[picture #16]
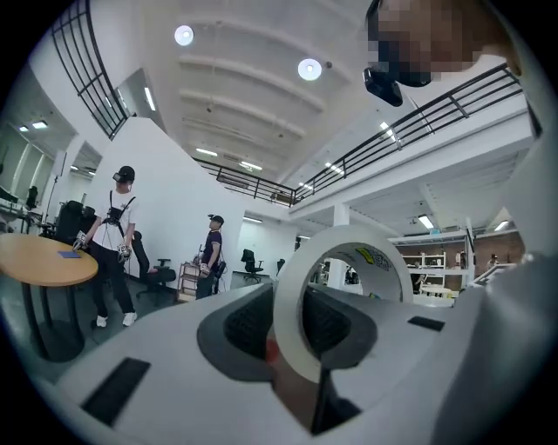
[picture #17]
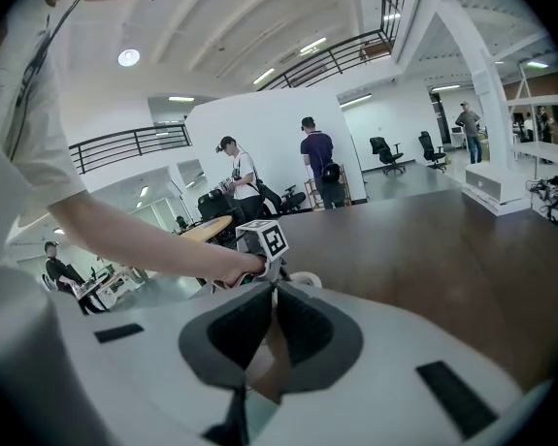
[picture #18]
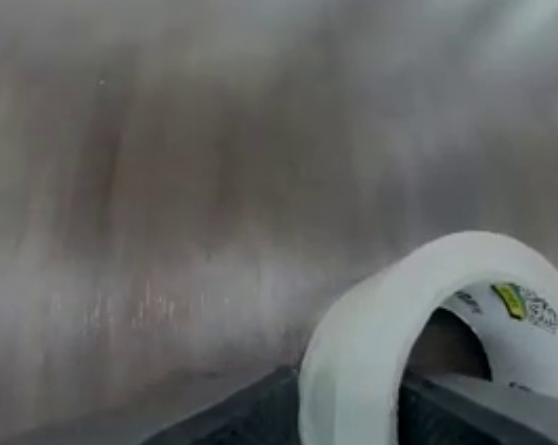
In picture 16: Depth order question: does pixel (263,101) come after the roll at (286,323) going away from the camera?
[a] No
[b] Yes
b
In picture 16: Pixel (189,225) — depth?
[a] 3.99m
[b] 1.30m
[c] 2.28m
c
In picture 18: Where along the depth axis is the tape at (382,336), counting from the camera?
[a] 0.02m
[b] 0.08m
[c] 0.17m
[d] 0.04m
b
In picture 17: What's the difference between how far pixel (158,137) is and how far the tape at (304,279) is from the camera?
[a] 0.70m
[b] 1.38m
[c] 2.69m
c
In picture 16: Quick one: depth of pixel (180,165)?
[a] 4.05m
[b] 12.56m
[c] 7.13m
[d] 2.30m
d
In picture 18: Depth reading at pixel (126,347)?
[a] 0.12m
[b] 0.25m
a
